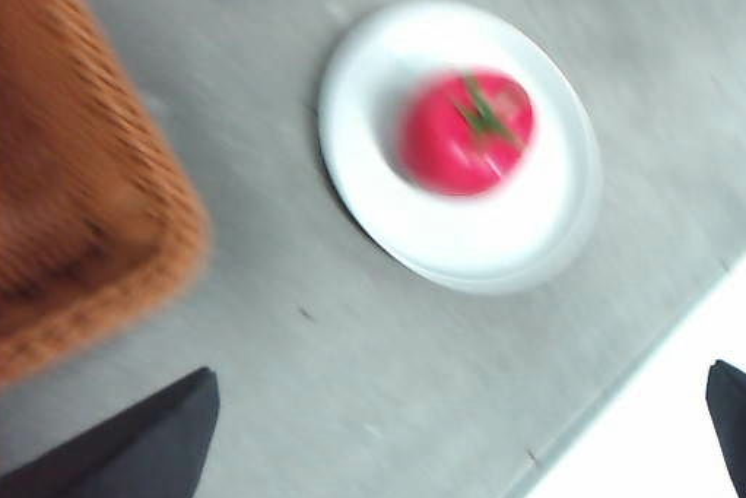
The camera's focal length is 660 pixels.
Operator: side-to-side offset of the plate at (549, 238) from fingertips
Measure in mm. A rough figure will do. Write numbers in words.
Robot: Fifty-four millimetres right
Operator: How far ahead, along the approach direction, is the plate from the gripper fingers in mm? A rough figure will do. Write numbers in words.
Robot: Two hundred ninety-three millimetres
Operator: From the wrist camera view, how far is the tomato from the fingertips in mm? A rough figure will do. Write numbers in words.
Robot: Two hundred forty-eight millimetres
